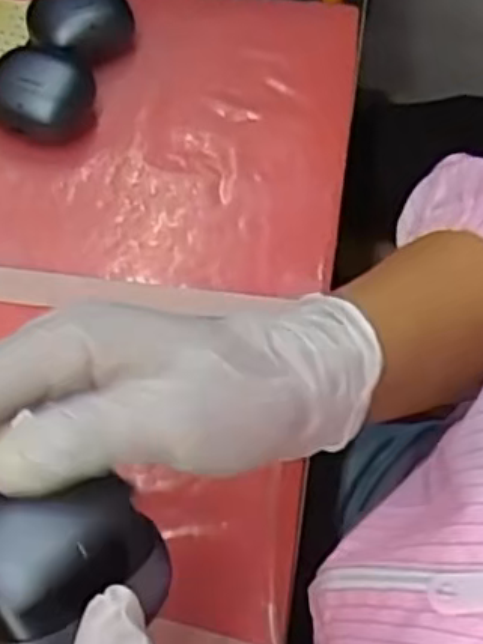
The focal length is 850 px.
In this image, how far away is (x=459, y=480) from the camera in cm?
26.9

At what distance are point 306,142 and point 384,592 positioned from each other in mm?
270

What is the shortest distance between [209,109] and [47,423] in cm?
29.4

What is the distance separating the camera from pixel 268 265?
1.380 ft

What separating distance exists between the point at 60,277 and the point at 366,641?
0.759ft

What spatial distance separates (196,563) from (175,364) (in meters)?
0.160

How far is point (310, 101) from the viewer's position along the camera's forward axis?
1.548 feet

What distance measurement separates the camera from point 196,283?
40.7 centimetres

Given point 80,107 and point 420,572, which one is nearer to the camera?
point 420,572

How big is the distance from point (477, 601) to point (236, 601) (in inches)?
6.34

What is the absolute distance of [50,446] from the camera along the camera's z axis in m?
0.213

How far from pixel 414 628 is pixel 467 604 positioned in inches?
0.62

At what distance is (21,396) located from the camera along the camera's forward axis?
9.00 inches

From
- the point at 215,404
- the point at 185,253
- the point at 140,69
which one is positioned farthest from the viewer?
the point at 140,69

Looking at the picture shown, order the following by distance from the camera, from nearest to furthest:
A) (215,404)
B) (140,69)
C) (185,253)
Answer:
(215,404) → (185,253) → (140,69)

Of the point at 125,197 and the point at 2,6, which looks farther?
the point at 2,6

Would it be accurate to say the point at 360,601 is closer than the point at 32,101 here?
Yes

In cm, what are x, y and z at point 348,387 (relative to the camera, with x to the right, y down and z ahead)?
(3.3, 2.1, 27.6)

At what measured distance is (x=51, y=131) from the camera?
43.8 cm

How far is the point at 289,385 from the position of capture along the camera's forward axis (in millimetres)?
253

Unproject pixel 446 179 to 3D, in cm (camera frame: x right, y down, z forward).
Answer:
(8.2, -5.7, 36.1)

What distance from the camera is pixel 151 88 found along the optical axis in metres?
0.471

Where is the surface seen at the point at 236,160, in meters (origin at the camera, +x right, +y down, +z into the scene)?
(-0.003, -0.084, 0.448)
